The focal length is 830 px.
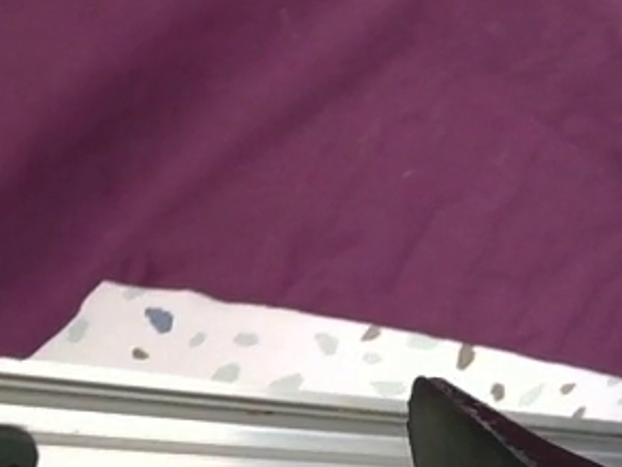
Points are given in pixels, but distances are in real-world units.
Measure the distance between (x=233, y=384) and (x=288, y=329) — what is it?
0.04 meters

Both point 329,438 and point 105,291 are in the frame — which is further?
point 329,438

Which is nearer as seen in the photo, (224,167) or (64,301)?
(64,301)

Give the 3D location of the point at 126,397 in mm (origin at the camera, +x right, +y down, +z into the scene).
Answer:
(-82, 72, 359)

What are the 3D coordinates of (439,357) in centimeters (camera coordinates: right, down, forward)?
(6.5, 6.4, 43.8)

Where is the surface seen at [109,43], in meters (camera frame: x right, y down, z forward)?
(-0.074, -0.070, 0.300)

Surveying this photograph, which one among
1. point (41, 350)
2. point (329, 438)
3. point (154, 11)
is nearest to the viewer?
point (154, 11)

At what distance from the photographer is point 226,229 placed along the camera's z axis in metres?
0.35

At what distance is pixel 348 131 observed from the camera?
0.36m

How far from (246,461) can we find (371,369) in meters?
0.08

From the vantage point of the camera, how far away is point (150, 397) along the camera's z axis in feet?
1.20

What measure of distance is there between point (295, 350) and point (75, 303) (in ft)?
0.38

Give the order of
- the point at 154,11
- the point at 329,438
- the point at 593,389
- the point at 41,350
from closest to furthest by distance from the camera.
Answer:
the point at 154,11
the point at 41,350
the point at 329,438
the point at 593,389

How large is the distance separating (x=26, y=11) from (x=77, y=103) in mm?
38

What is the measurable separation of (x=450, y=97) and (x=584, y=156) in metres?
0.09

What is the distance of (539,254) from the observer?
0.44m

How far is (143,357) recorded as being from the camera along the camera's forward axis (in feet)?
1.17

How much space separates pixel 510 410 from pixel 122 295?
9.68 inches

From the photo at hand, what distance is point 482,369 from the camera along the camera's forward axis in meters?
0.46

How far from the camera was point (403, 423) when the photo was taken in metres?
0.44

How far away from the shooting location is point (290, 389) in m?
0.40

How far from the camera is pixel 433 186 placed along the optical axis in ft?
1.29
